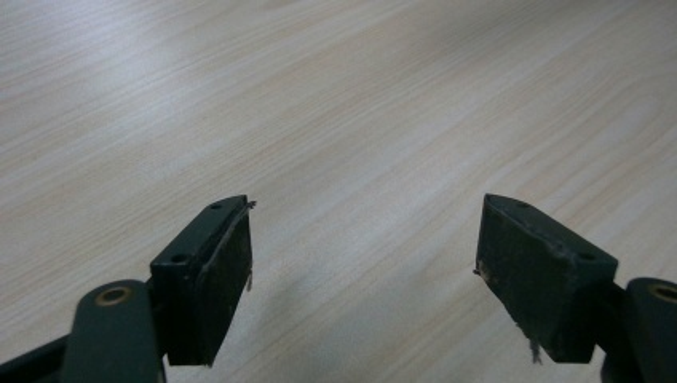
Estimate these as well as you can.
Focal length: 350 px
Let me check the distance from the point at 72,136 to the point at 31,90. I need it in centimeters.
Roughly 4.5 centimetres.

What's the distance from my viewpoint to the point at 444,115 in centimeters?
16.2 centimetres from the camera.

What's the depth to the point at 427,252 in centimeters?
Looks like 12.8 centimetres.

Q: distance between the point at 51,182 and the point at 479,66 in centimeters?
20.7 centimetres

Estimate depth: the point at 72,136. I need it in centimeters.
15.8 centimetres, roughly.

